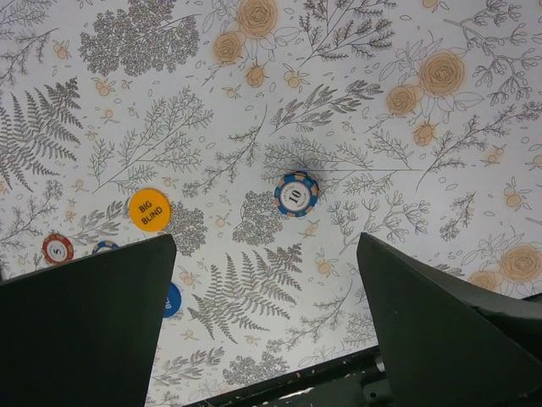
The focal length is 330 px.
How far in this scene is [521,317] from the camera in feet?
0.21

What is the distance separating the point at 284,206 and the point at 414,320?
0.22 metres

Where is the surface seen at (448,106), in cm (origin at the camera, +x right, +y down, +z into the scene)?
(16.8, -9.2, 30.9)

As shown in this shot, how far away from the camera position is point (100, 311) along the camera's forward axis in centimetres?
9.5

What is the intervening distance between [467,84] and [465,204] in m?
0.11

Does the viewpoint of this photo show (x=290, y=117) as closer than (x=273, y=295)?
Yes

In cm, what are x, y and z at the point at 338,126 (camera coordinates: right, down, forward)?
(6.8, -7.7, 32.6)

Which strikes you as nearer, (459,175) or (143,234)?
(459,175)

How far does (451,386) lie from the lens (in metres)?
0.08

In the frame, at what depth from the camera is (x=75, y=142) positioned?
14.54 inches

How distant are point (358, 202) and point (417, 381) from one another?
25.1 centimetres

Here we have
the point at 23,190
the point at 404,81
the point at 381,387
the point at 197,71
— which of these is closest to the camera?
the point at 404,81

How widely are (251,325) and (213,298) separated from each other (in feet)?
0.18

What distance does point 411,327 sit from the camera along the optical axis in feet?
0.33

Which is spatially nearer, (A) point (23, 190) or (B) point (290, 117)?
(B) point (290, 117)

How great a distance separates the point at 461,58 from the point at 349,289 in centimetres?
24.8

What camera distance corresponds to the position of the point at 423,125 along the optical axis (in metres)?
0.32

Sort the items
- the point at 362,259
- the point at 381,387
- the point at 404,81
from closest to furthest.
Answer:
the point at 362,259
the point at 404,81
the point at 381,387

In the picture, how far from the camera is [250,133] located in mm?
340

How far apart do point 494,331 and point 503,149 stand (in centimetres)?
31.1

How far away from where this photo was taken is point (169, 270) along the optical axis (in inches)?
5.54

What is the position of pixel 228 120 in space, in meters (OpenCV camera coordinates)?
(-0.042, -0.086, 0.341)

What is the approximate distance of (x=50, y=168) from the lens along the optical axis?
0.38 metres
